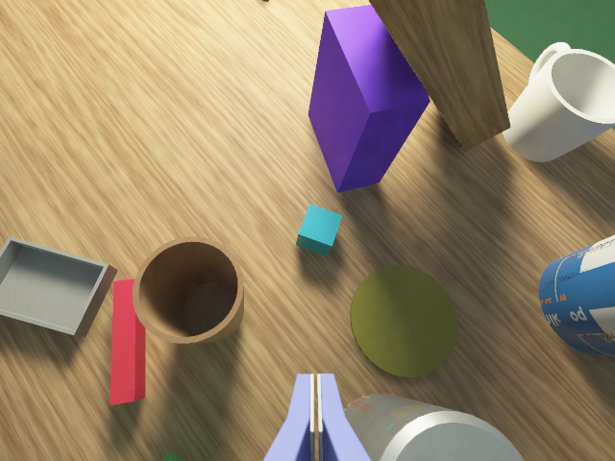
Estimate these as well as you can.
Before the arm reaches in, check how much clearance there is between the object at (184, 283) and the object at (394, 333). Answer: 8 cm
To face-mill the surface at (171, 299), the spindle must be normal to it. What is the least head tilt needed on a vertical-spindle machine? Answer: 87 degrees
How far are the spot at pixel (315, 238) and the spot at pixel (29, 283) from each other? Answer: 21 cm
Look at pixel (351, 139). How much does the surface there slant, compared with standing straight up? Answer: 0 degrees
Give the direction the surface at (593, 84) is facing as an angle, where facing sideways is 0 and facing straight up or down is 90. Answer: 4 degrees
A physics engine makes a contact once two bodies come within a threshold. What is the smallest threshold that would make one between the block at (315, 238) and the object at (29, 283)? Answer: 14 cm
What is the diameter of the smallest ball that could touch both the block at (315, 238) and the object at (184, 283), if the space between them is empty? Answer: 6 cm
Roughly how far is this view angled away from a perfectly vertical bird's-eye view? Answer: 21 degrees
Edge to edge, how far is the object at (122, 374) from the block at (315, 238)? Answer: 12 cm
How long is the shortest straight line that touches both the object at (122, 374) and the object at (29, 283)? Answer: 1 cm
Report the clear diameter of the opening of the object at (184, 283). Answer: 5 cm
